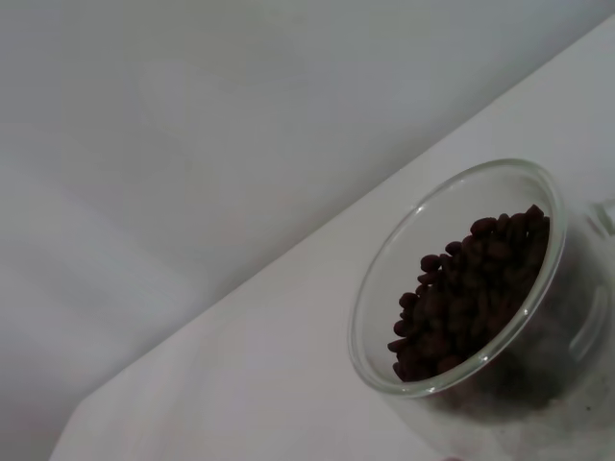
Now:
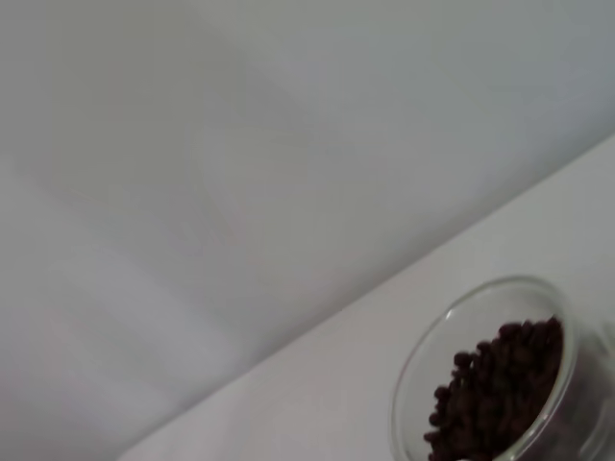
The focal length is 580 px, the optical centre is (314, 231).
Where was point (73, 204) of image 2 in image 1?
[0, 131]
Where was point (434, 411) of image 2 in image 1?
[400, 320]
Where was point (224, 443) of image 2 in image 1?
[179, 383]
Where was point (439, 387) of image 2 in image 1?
[404, 294]
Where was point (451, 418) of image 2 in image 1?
[418, 323]
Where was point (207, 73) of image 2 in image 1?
out of view
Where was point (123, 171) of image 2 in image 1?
[53, 91]
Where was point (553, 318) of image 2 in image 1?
[534, 207]
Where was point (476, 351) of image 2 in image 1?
[445, 253]
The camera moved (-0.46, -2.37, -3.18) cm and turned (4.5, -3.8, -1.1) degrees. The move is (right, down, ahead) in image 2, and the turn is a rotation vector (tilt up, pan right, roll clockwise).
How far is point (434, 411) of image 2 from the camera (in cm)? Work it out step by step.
Same point in image 1: (400, 320)
Lens distortion: small
Corrected for the turn = (400, 320) rotated by (-4.5, 3.8, 1.1) degrees = (439, 371)
Parallax in y = 371 - 411 = -40 px
Pixels from centre = 371 - 231 = 140 px
Depth = (focal length · move down - pixels from centre · move ahead) / parallax = (580 · (-2.37) - 140 · (-3.18)) / (-40) = (-1374.6 - (-445.2)) / (-40) = -929.4 / (-40) = 23.2 cm
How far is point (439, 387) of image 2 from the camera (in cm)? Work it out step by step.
Same point in image 1: (404, 294)
Lens distortion: small
Corrected for the turn = (404, 294) rotated by (-4.5, 3.8, 1.1) degrees = (443, 344)
Parallax in y = 344 - 387 = -43 px
Pixels from centre = 344 - 231 = 113 px
Depth = (focal length · move down - pixels from centre · move ahead) / parallax = (580 · (-2.37) - 113 · (-3.18)) / (-43) = (-1374.6 - (-359.34)) / (-43) = -1015.26 / (-43) = 23.6 cm
